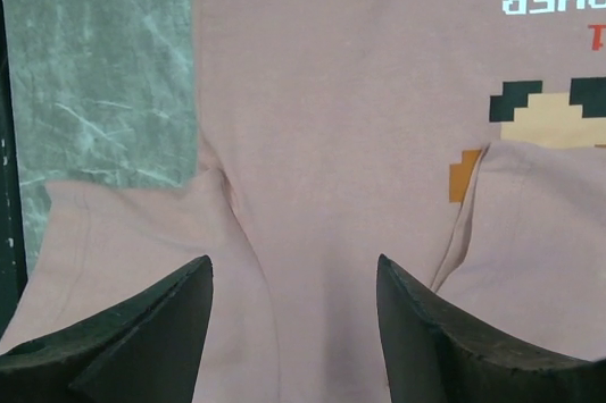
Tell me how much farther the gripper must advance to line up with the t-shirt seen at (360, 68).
About 0.136 m.
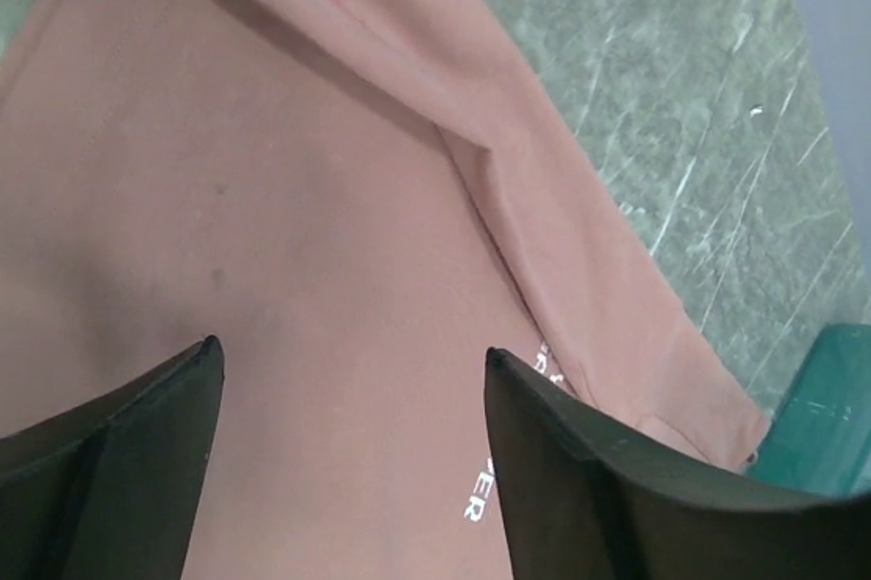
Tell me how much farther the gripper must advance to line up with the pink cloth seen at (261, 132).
About 0.105 m.
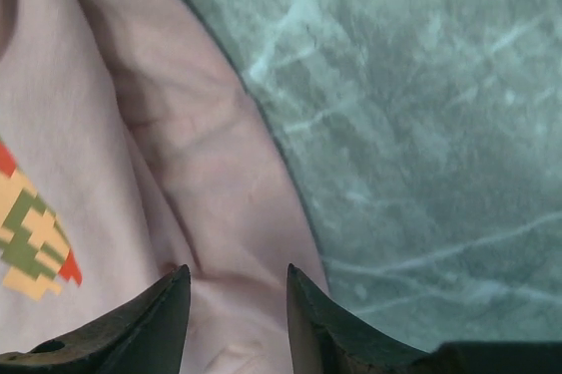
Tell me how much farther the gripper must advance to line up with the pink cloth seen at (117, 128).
About 0.036 m.
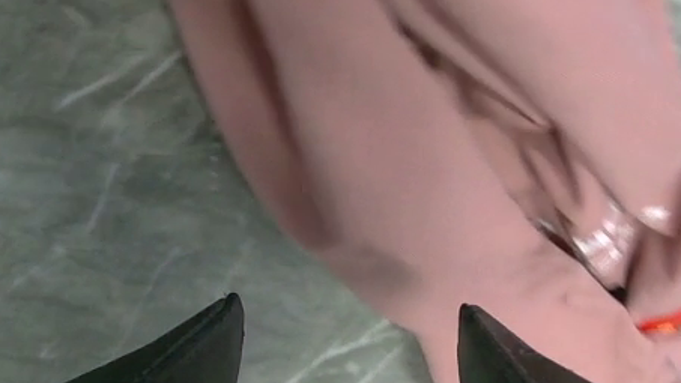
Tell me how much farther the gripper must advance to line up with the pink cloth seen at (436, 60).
About 0.073 m.
